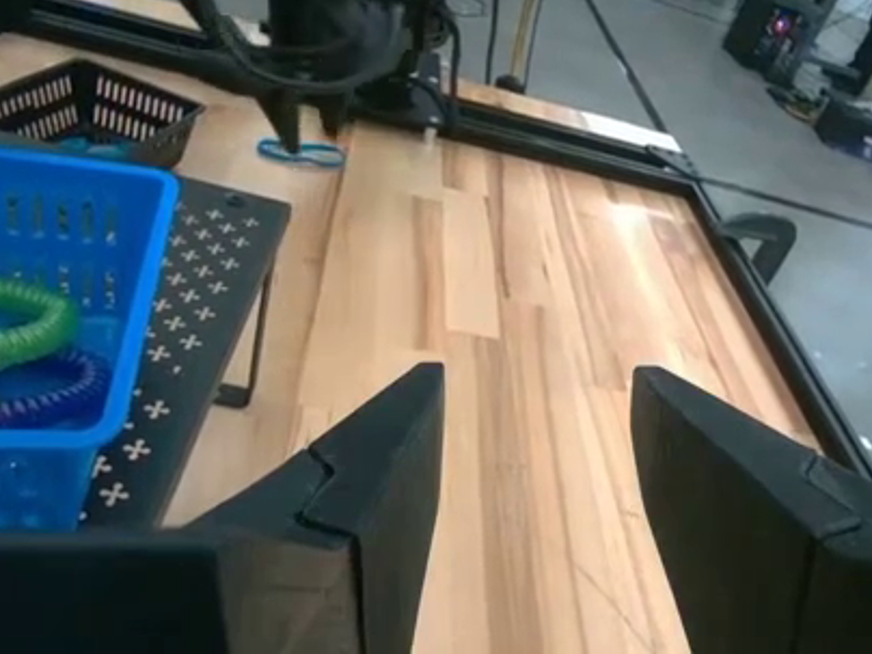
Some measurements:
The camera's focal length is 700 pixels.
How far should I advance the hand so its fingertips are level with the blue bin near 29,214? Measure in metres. 0.118 metres.
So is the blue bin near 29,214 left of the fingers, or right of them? Left.
